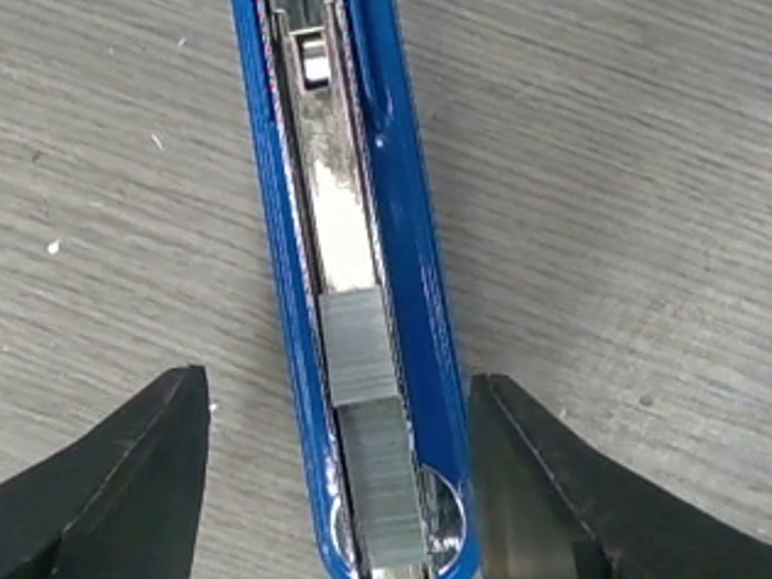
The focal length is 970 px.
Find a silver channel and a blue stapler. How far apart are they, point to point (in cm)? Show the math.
Silver channel: at (305, 35), depth ≈ 17.3 cm
Blue stapler: at (339, 155), depth ≈ 17.5 cm
Difference across the image ≈ 2.2 cm
Depth difference = 17.5 - 17.3 = 0.2 cm
Total distance = sqrt(difference across the image^2 + depth difference^2) = sqrt(2.2^2 + 0.2^2) = 2.2 cm
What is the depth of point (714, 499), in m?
0.206
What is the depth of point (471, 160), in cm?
20.2
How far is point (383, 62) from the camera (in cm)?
18.6
